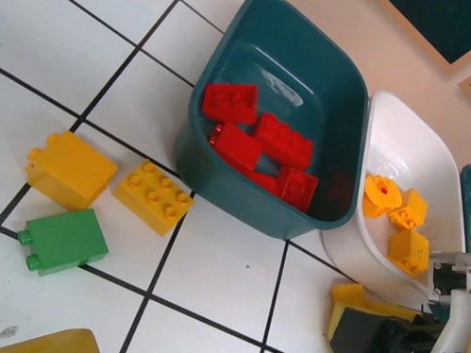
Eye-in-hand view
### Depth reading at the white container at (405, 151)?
About 50.3 cm

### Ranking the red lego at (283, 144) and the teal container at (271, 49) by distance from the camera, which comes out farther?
The teal container

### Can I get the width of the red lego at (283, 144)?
About 3.6 cm

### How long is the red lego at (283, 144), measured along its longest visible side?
About 6.6 cm

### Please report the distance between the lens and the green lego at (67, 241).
About 22.6 cm

